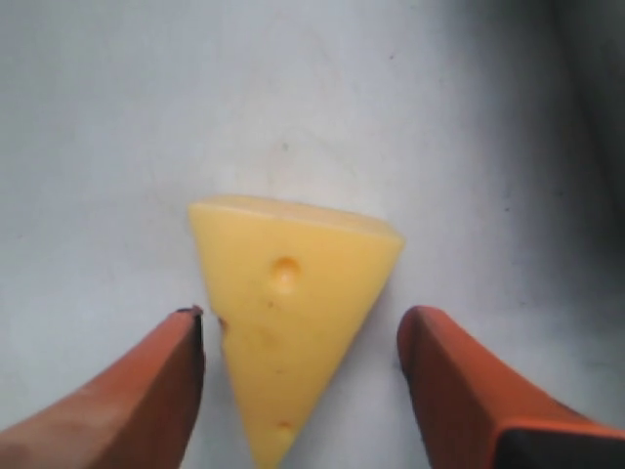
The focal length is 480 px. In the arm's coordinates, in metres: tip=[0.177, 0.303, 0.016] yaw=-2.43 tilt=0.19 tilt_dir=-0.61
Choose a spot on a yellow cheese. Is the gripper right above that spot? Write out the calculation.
Yellow cheese: pixel (289, 313)
Where the gripper would land: (308, 342)
Error right in the picture ≈ -0.004 m
Error up in the picture ≈ 0.010 m
Picture right, in the arm's axes = (cos(yaw), sin(yaw)) = (cos(-2.43), sin(-2.43)) = (-0.757, -0.653)
Picture up, in the arm's axes = (-sin(yaw), cos(yaw)) = (0.653, -0.757)
Move = error right · picture right + error up · picture up = -0.004 · (-0.757, -0.653) + 0.010 · (0.653, -0.757) = (0.010, -0.005) m
Target = tip + move = (0.177, 0.303) + (0.010, -0.005) = (0.187, 0.298) m
Distance to move = √(0.010² + (-0.005)²) = 0.011 m
Lined up (within 0.02 m)? 0.011 < 0.02, so yes
